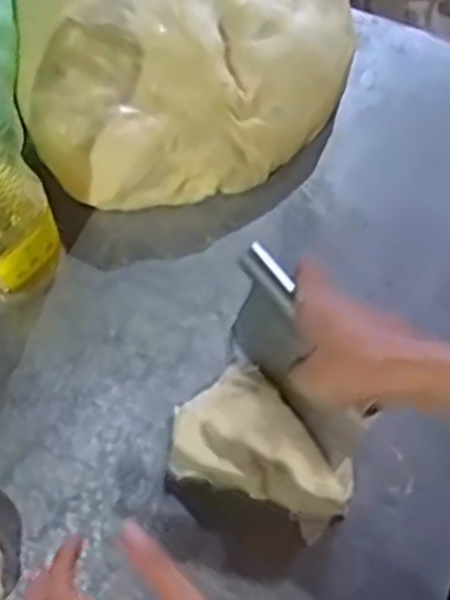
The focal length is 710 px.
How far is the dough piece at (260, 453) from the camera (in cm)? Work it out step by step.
Opposite edges: (186, 401), (321, 535)
True size: about 14.6 cm
Size in pixels = sqrt((321 - 186)^2 + (535 - 401)^2) = 190 px
Distance from the camera = focal length * true size / size in pixels = 710 * 14.6 / 190 = 54.6 cm
